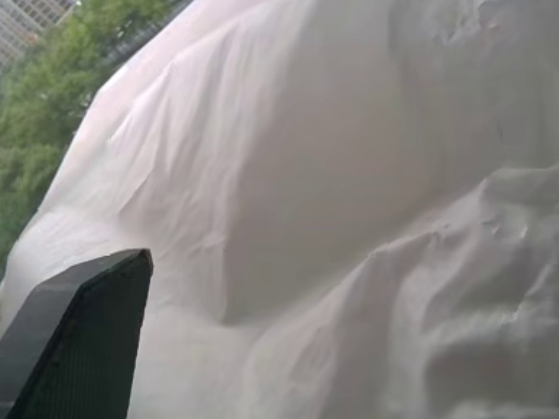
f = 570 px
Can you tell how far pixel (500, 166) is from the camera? 10.6 cm
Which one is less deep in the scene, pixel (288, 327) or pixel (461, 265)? pixel (461, 265)
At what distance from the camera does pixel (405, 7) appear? 13.8 cm
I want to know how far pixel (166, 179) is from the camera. 18.9 cm
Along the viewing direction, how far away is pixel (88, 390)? 7.6 cm
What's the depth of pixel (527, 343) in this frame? 7.5 cm
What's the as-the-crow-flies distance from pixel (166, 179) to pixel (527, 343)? 13.6 cm
